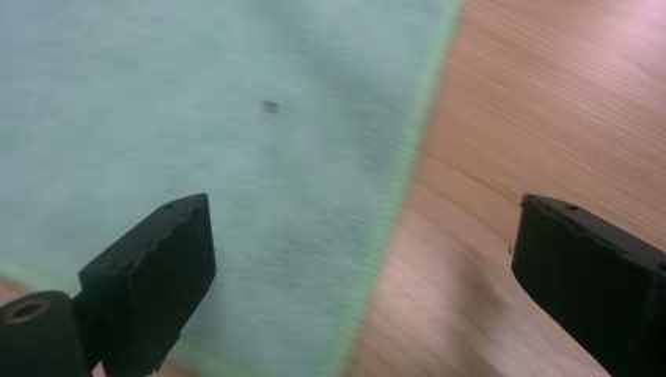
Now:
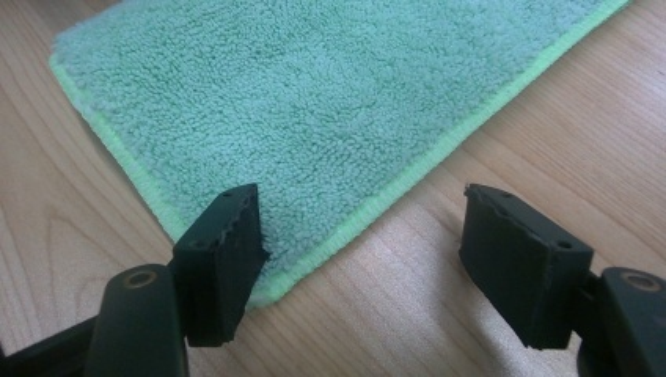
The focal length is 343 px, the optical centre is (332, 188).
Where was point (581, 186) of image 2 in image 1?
[454, 158]
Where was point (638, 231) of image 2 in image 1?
[502, 189]
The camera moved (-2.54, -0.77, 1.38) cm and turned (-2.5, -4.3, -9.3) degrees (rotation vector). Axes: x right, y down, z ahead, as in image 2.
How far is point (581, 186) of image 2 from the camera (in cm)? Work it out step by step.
In image 1: (454, 158)
Lens distortion: small
Corrected for the turn = (454, 158) rotated by (2.5, 4.3, 9.3) degrees = (489, 165)
Disparity in x = 489 - 581 = -92 px
Pixels from centre = 489 - 332 = 157 px
Depth = (focal length * move right - pixels from centre * move ahead) / disparity = (343 * (-2.54) - 157 * 1.38) / (-92) = (-871.22 - 216.66) / (-92) = -1087.88 / (-92) = 11.8 cm
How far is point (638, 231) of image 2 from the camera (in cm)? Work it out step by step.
In image 1: (502, 189)
Lens distortion: small
Corrected for the turn = (502, 189) rotated by (2.5, 4.3, 9.3) degrees = (534, 205)
Disparity in x = 534 - 638 = -104 px
Pixels from centre = 534 - 332 = 202 px
Depth = (focal length * move right - pixels from centre * move ahead) / disparity = (343 * (-2.54) - 202 * 1.38) / (-104) = (-871.22 - 278.76) / (-104) = -1149.98 / (-104) = 11.1 cm
